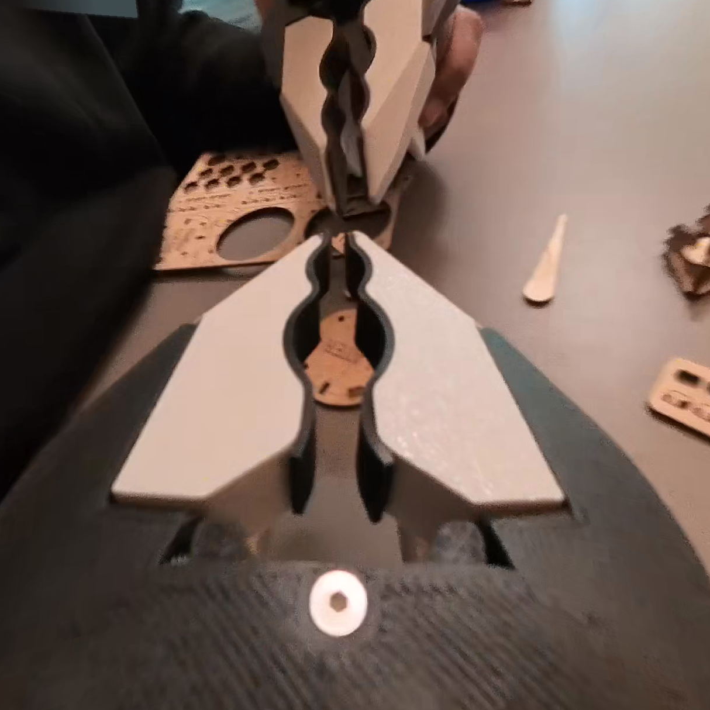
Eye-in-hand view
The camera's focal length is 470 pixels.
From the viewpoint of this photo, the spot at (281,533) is 18.3 centimetres away.
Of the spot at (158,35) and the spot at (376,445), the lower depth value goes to the spot at (376,445).
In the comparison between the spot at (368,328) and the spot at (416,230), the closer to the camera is the spot at (368,328).
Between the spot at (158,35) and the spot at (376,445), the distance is 42.0 centimetres.
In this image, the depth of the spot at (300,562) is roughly 17.6 centimetres.
